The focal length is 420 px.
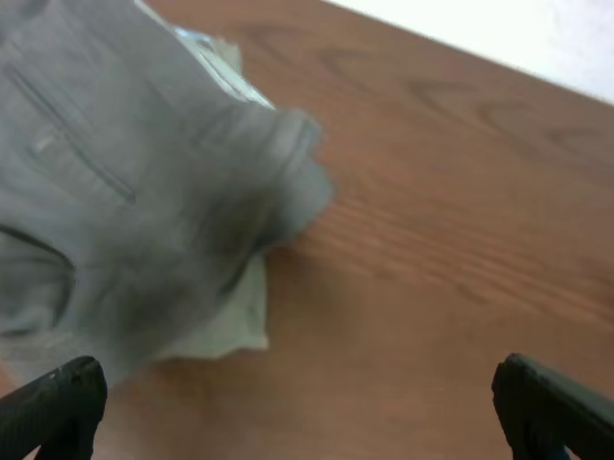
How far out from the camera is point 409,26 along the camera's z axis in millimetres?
532

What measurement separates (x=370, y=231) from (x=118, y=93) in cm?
23.4

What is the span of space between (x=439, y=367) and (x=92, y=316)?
26.8 cm

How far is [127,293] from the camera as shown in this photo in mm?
224

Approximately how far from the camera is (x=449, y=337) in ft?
1.188

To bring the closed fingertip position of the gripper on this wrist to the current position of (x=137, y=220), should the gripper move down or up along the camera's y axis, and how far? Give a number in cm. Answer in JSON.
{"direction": "up", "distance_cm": 4.0}

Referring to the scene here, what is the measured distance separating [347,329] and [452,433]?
4.54 inches

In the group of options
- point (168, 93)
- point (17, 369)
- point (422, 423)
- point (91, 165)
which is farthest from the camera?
point (422, 423)

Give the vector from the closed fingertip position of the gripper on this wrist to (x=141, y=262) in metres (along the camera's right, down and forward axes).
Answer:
(-0.094, -0.015, 0.144)

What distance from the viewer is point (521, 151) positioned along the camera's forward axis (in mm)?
498

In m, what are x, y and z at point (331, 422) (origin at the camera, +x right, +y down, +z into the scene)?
(0.018, 0.141, 0.303)

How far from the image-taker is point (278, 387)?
0.991 ft

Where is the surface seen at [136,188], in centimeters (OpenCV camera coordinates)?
(-10.7, -2.6, 25.9)

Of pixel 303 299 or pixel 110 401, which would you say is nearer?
pixel 110 401

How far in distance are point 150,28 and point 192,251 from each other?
0.164 m

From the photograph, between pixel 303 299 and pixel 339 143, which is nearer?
pixel 303 299

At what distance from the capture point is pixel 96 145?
0.258 metres

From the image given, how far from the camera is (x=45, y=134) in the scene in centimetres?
25.5

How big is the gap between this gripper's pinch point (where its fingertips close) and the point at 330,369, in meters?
0.236

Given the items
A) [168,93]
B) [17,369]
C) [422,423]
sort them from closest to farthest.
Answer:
[17,369] → [168,93] → [422,423]

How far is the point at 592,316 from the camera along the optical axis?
421mm

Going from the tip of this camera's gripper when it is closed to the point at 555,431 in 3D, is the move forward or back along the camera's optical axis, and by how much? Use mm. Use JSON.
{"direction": "back", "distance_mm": 20}

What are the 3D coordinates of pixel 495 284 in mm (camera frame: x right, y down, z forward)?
(182, 52, 402)

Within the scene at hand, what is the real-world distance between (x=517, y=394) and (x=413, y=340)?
0.896ft

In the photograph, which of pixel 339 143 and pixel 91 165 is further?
pixel 339 143

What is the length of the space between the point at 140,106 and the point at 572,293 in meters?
0.438

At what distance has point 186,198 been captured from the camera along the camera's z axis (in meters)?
0.262
